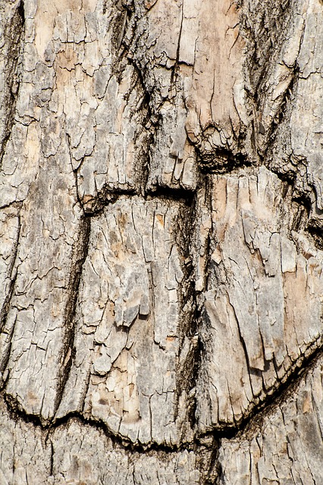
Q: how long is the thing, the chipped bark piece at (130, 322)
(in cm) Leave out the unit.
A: 19.0
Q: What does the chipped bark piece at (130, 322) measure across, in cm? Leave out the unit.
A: 8.0
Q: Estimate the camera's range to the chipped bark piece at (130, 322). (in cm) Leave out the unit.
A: 51.2
